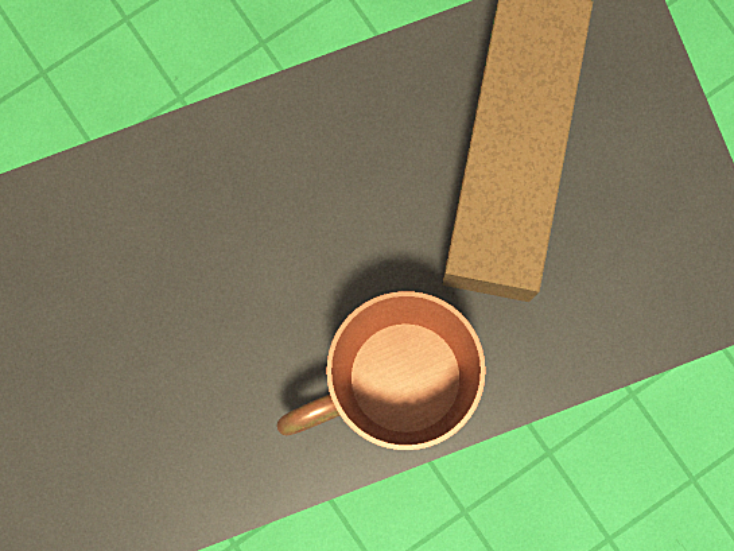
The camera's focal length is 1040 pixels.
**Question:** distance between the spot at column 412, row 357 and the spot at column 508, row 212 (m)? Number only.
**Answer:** 0.09

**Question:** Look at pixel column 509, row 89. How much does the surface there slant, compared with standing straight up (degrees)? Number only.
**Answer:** 90

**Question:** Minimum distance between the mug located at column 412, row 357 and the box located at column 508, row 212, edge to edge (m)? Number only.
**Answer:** 0.02

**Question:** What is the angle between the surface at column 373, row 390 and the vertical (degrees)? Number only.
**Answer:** 90

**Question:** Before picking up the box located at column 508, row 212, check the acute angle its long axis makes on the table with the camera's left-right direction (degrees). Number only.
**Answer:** 79

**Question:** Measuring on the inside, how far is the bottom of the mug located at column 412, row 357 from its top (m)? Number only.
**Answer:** 0.07

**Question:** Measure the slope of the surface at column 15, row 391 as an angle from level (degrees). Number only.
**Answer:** 0

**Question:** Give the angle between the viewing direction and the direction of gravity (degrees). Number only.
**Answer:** 9

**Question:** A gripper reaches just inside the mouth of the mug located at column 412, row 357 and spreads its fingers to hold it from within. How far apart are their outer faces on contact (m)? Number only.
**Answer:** 0.07

